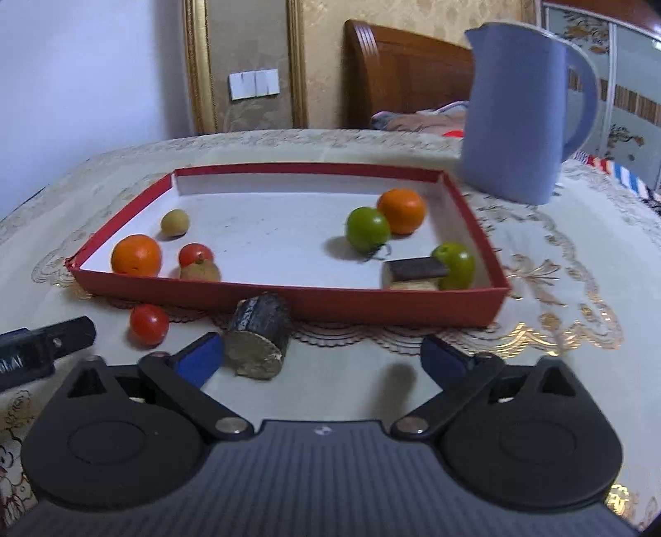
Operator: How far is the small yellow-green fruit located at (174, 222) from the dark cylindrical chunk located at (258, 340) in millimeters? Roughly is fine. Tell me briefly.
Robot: 176 millimeters
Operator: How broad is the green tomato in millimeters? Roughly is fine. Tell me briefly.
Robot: It's about 34 millimeters across.
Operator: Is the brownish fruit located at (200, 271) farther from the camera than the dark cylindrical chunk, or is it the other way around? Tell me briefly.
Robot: Farther: the brownish fruit
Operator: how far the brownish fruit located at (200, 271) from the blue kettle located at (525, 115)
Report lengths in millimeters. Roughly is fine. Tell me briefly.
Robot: About 380 millimeters apart.
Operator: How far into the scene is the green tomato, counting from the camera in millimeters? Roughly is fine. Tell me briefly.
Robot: Roughly 225 millimeters from the viewpoint.
